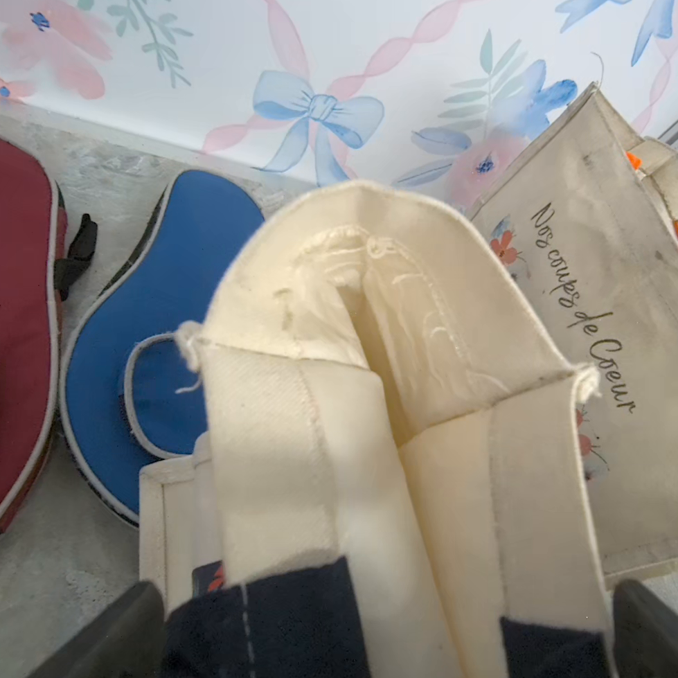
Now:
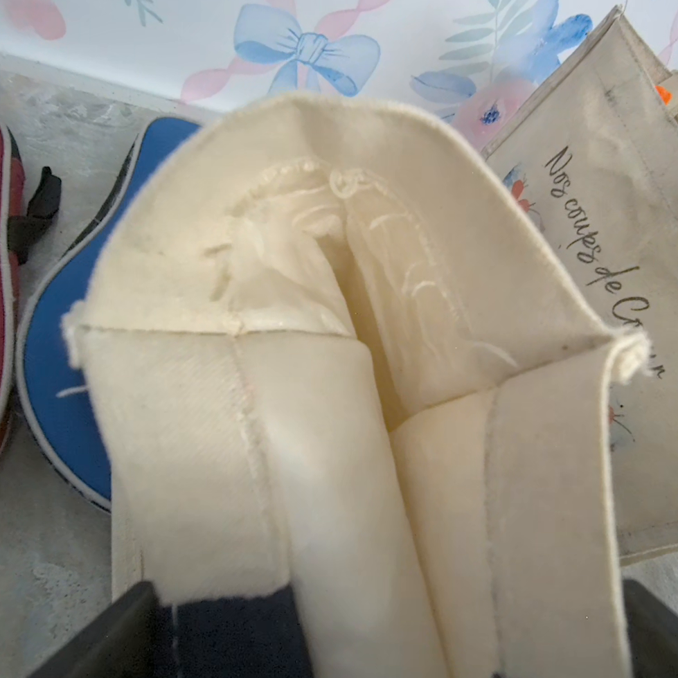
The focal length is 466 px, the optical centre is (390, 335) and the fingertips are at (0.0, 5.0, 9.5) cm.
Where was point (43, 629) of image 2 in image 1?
[73, 630]
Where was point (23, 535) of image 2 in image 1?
[58, 544]
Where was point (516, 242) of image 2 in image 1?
[507, 302]
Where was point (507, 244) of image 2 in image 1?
[500, 303]
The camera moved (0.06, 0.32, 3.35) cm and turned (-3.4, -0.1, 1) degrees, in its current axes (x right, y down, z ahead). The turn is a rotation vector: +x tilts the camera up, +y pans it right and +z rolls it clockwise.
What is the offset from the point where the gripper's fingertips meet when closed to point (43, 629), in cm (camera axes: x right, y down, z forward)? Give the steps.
In image 1: (73, 630)
Lens distortion: small
With the camera's turn undone = (73, 630) rotated by (3.4, 0.1, -1) degrees = (90, 598)
Shift in x = 90 - 43 = 47 px
Pixels from centre = 90 - 390 = -300 px
Depth = (focal length · move right - pixels from centre · move ahead) / shift = (466 · 0.06 - (-300) · 3.35) / 47 = (27.96 - (-1005)) / 47 = 1032.96 / 47 = 22.0 cm
Right of the camera ≈ -16.5 cm
Down from the camera ≈ 13.1 cm
Offset = (right, down, depth) - fingertips = (-16.5, 13.1, 22.0) - (0.0, 5.0, 9.5) = (-16.5, 8.1, 12.5) cm
Between the fingers? no
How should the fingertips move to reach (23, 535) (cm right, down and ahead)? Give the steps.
In image 1: (58, 544)
Lens distortion: small
With the camera's turn undone = (58, 544) rotated by (3.4, 0.1, -1) degrees = (71, 517)
Shift in x = 71 - 23 = 48 px
Pixels from centre = 71 - 390 = -319 px
Depth = (focal length · move right - pixels from centre · move ahead) / shift = (466 · 0.06 - (-319) · 3.35) / 48 = (27.96 - (-1068.65)) / 48 = 1096.61 / 48 = 22.8 cm
Right of the camera ≈ -18.0 cm
Down from the camera ≈ 9.2 cm
Offset = (right, down, depth) - fingertips = (-18.0, 9.2, 22.8) - (0.0, 5.0, 9.5) = (-18.0, 4.2, 13.3) cm
Between the fingers? no
